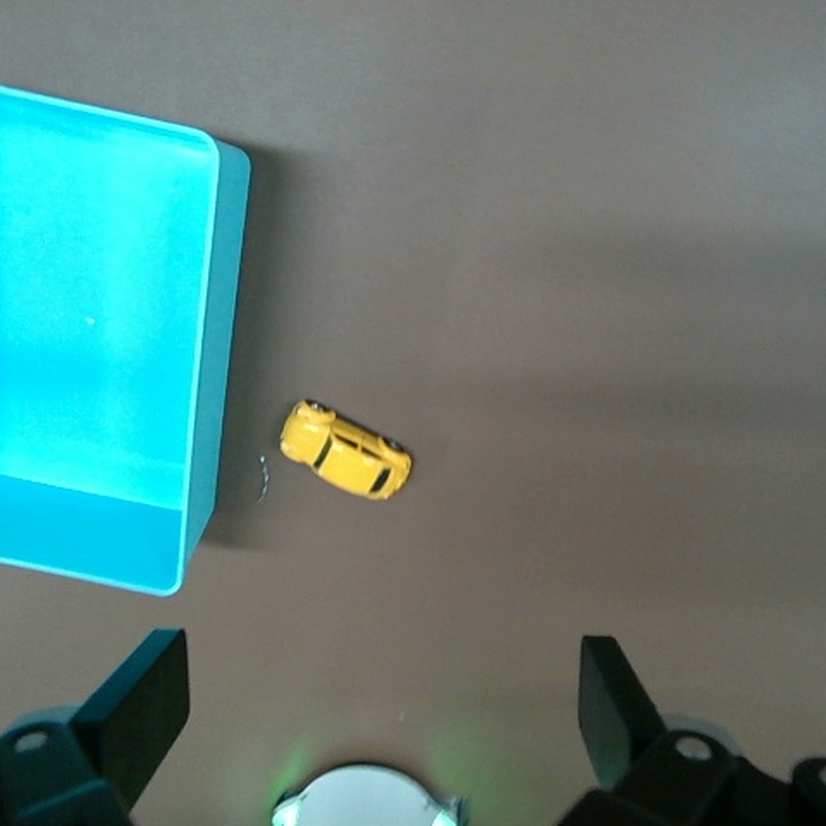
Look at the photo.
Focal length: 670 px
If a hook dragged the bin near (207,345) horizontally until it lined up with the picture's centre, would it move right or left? right
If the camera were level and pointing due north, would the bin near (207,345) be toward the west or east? west
